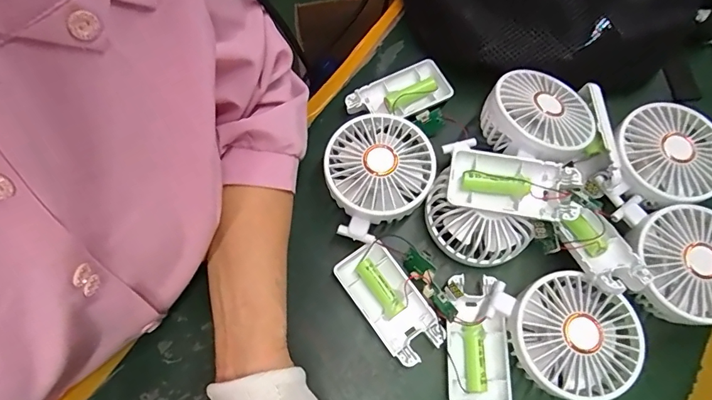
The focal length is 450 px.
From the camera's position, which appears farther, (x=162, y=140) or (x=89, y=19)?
(x=162, y=140)

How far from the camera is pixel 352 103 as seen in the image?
1.358ft

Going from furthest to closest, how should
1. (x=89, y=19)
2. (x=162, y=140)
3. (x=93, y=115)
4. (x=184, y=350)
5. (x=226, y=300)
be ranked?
1. (x=184, y=350)
2. (x=226, y=300)
3. (x=162, y=140)
4. (x=93, y=115)
5. (x=89, y=19)

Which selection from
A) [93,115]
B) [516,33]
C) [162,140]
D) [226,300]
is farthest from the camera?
[516,33]

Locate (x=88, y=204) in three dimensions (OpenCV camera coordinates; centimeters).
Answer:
(-13.8, 0.2, 23.4)

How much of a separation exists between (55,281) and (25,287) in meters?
0.013

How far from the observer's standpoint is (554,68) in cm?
38.5

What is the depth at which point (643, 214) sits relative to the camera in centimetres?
36.3

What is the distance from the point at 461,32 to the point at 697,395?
353mm

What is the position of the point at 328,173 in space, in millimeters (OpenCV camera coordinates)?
(-22, -21, 358)

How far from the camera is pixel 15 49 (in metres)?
0.190

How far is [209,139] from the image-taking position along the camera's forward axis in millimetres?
264

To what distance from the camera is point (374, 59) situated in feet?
1.443

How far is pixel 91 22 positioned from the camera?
20.3cm

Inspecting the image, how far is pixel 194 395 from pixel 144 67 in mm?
238

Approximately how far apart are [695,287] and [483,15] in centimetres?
27.8

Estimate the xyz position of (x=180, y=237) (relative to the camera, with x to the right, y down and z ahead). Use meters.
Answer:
(-0.110, 0.024, 0.286)

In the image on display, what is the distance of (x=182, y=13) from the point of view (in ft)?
0.764

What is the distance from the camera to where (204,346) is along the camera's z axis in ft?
1.145

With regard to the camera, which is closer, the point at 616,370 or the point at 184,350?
the point at 616,370

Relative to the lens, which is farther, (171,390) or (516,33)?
(516,33)

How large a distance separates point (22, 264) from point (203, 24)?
0.151m

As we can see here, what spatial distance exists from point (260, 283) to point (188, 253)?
2.01 inches
